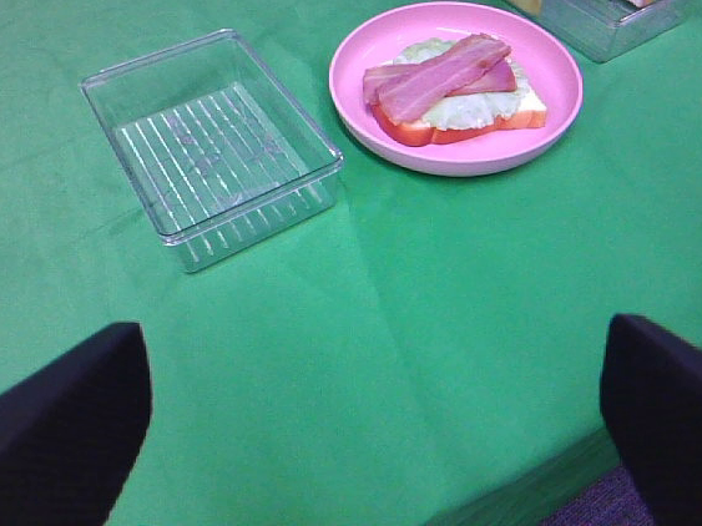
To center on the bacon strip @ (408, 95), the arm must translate right.
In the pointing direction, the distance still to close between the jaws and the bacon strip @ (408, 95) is 38.8 cm.
